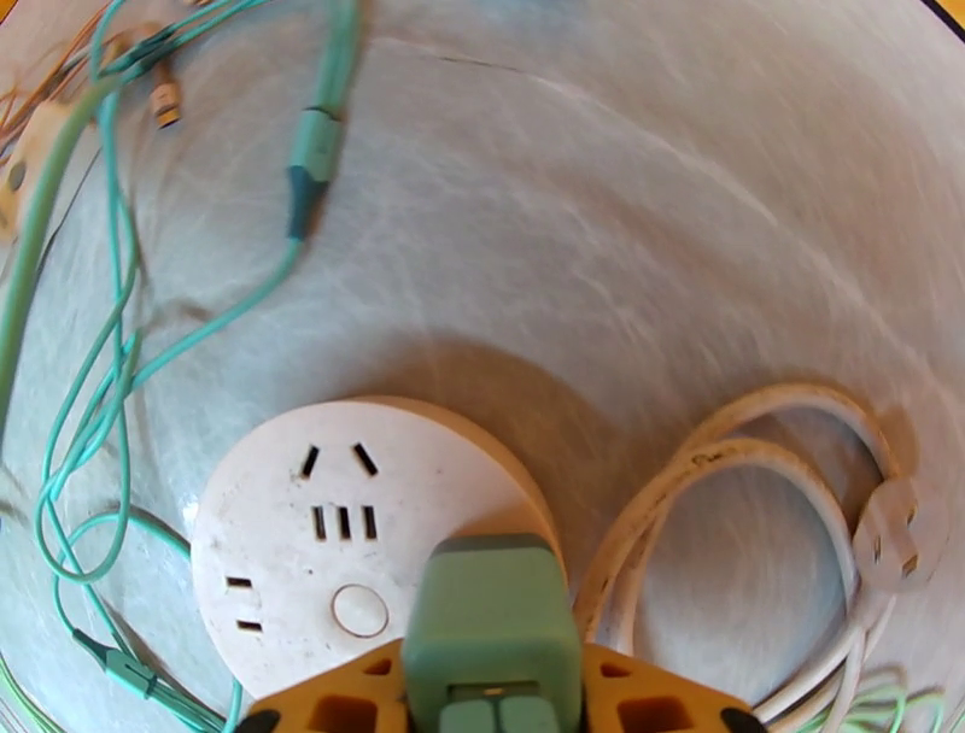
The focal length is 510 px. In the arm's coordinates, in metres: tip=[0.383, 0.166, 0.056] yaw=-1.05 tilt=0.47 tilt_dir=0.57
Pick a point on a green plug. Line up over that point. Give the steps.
Green plug: pixel (489, 616)
Going straight down, the gripper lands at: (511, 566)
Gap right in the image ≈ -0.002 m
Gap up in the image ≈ 0.016 m, ignoring height (the point only appears below the landing spot because of the viewpoint)
Image right, in the arm's axes = (cos(yaw), sin(yaw)) = (cos(-1.05), sin(-1.05)) = (0.498, -0.867)
Image up, in the arm's axes = (-sin(yaw), cos(yaw)) = (0.867, 0.498)
Move = gap right * image right + gap up * image up = -0.002 * (0.498, -0.867) + 0.016 * (0.867, 0.498) = (0.013, 0.010) m
New position = tip + move = (0.383, 0.166) + (0.013, 0.010) = (0.396, 0.176) m
Distance to move = sqrt(0.013^2 + 0.010^2) = 0.016 m
Lined up before moving (within 0.02 m)? 0.016 < 0.02, so yes
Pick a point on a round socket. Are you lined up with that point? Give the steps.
Round socket: pixel (314, 505)
Going straight down, the gripper lands at: (511, 566)
Gap right in the image ≈ -0.044 m
Gap up in the image ≈ 0.023 m
Image right, in the arm's axes = (cos(yaw), sin(yaw)) = (cos(-1.05), sin(-1.05)) = (0.498, -0.867)
Image up, in the arm's axes = (-sin(yaw), cos(yaw)) = (0.867, 0.498)
Move = gap right * image right + gap up * image up = -0.044 * (0.498, -0.867) + 0.023 * (0.867, 0.498) = (-0.002, 0.050) m
New position = tip + move = (0.383, 0.166) + (-0.002, 0.050) = (0.381, 0.216) m
Distance to move = sqrt((-0.002)^2 + 0.050^2) = 0.050 m
Lined up (within 0.02 m)? 0.050 >= 0.02, so no
